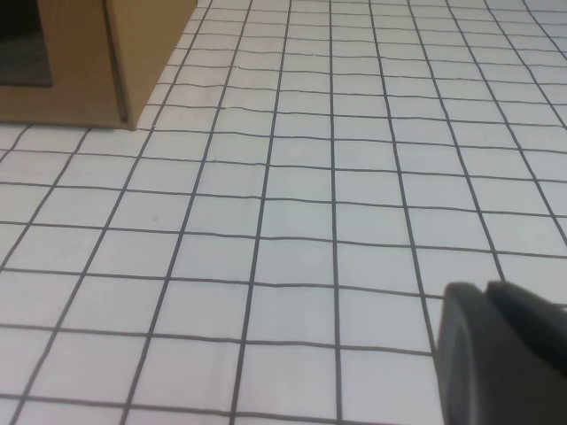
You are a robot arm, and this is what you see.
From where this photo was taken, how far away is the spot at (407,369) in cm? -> 27.4 centimetres
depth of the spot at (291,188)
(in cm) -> 38.8 centimetres
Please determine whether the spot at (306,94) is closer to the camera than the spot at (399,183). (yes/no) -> No
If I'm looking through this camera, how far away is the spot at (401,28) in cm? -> 61.5 centimetres
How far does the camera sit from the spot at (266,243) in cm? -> 34.3 centimetres
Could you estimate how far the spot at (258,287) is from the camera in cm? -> 31.5 centimetres
